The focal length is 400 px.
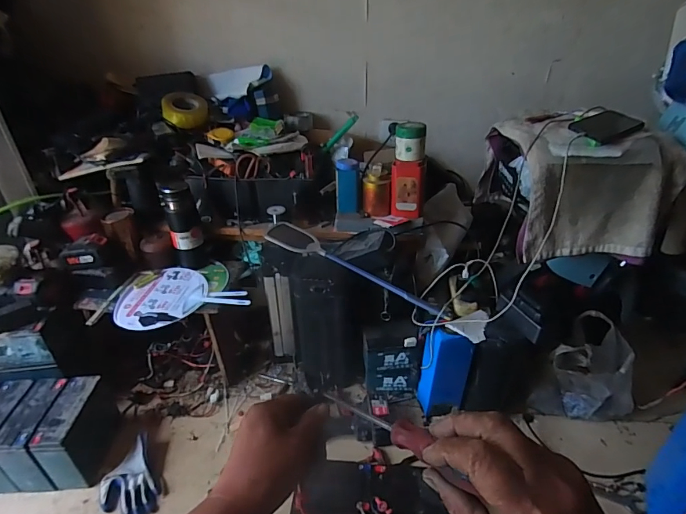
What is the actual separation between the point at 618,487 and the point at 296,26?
4.582 ft

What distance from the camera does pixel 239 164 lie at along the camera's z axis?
3.539ft

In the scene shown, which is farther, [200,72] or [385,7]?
[200,72]

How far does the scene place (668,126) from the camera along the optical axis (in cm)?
86.6

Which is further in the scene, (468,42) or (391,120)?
(391,120)

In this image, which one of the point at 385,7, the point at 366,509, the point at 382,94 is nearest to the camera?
the point at 366,509

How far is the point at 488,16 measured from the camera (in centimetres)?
110.2

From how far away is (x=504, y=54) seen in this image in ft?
3.768

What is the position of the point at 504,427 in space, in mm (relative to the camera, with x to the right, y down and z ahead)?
(109, 115, 272)

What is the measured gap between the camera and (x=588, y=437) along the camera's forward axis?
3.246 ft

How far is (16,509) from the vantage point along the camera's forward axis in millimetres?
869

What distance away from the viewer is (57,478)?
891mm

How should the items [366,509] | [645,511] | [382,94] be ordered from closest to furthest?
1. [366,509]
2. [645,511]
3. [382,94]

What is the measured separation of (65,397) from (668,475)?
129.6cm

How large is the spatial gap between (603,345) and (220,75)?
1.244m

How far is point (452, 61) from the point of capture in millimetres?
1178

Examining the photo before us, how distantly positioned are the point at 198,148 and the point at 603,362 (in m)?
1.142

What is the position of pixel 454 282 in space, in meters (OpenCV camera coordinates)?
(0.295, 0.068, 1.071)

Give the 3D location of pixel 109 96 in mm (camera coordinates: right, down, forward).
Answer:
(-703, -485, 1219)

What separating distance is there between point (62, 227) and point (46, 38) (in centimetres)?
50.6

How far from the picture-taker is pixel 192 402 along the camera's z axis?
1096mm

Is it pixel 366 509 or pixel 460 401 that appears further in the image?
pixel 460 401

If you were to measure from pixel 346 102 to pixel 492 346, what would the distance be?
2.705 ft
